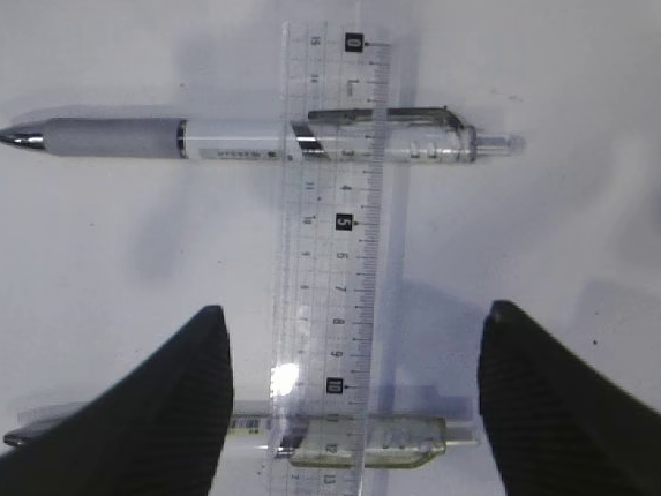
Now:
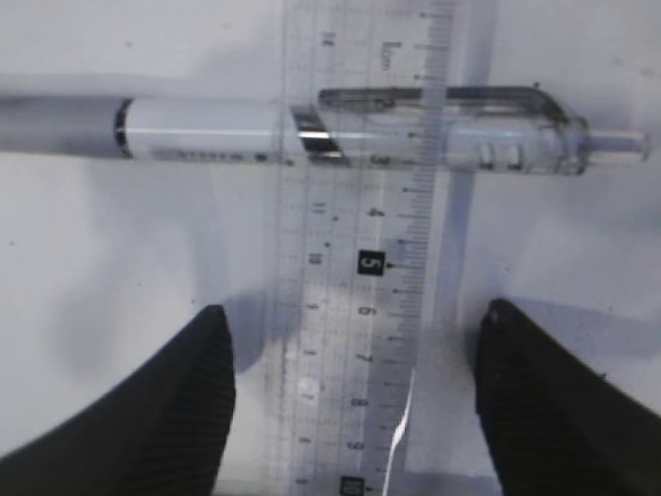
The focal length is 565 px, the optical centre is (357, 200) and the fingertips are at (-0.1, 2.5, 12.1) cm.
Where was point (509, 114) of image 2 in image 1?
[428, 125]
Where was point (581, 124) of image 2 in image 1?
[472, 129]
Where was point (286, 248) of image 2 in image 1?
[288, 214]
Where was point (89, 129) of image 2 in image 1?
[160, 138]
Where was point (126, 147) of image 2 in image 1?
[184, 150]
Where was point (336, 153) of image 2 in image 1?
[320, 150]
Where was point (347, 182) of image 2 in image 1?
[327, 169]
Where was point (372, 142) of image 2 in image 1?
[342, 142]
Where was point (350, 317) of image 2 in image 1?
[331, 260]
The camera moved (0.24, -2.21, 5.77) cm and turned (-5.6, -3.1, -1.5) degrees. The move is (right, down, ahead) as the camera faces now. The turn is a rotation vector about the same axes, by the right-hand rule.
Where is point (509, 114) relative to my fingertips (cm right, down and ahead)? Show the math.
Match in image 1: (428, 125)
Lens distortion: small
With the camera's turn undone = (428, 125) rotated by (5.6, 3.1, 1.5) degrees = (464, 69)
Parallax in x = 464 − 509 = -45 px
Pixels from centre = 464 − 357 = 107 px
Depth = (focal length × move right − pixels from centre × move ahead) ÷ parallax = (565 × 0.24 − 107 × 5.77) ÷ (-45) = (135.6 − 617.39) ÷ (-45) = -481.79 ÷ (-45) = 10.7 cm
Right of the camera = (x − centre x) × depth ÷ focal length = (509 − 357) × 10.7 ÷ 565 = 2.9 cm
Down from the camera = (y − centre y) × depth ÷ focal length = (114 − 200) × 10.7 ÷ 565 = -1.6 cm
Offset = (right, down, depth) − fingertips = (2.9, -1.6, 10.7) − (-0.1, 2.5, 12.1) = (3.0, -4.1, -1.4) cm
Between the fingers? no
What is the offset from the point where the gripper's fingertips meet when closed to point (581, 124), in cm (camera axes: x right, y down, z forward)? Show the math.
Match in image 1: (472, 129)
Lens distortion: small
With the camera's turn undone = (472, 129) rotated by (5.6, 3.1, 1.5) degrees = (509, 74)
Parallax in x = 509 − 581 = -72 px
Pixels from centre = 509 − 357 = 152 px
Depth = (focal length × move right − pixels from centre × move ahead) ÷ parallax = (565 × 0.24 − 152 × 5.77) ÷ (-72) = (135.6 − 877.04) ÷ (-72) = -741.44 ÷ (-72) = 10.3 cm
Right of the camera = (x − centre x) × depth ÷ focal length = (581 − 357) × 10.3 ÷ 565 = 4.1 cm
Down from the camera = (y − centre y) × depth ÷ focal length = (124 − 200) × 10.3 ÷ 565 = -1.4 cm
Offset = (right, down, depth) − fingertips = (4.1, -1.4, 10.3) − (-0.1, 2.5, 12.1) = (4.2, -3.9, -1.8) cm
Between the fingers? no
